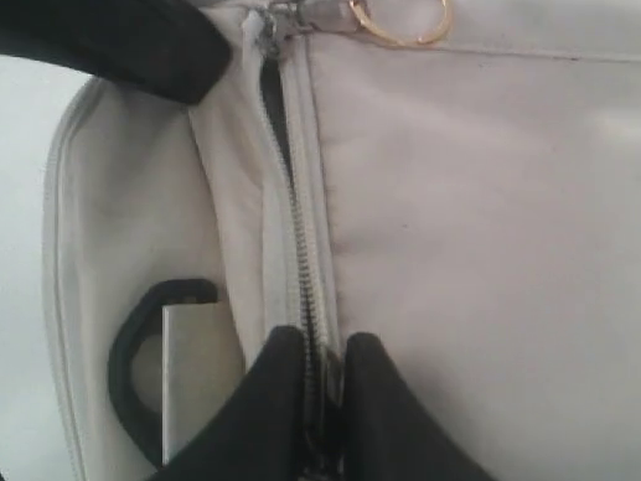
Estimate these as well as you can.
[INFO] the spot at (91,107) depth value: 19 cm
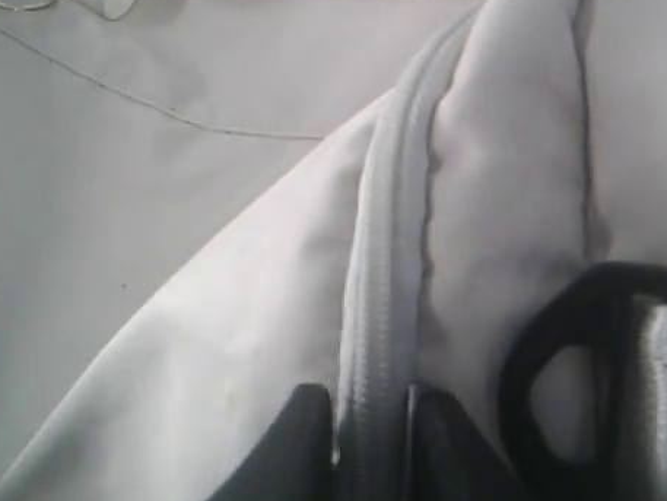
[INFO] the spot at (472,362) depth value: 12 cm
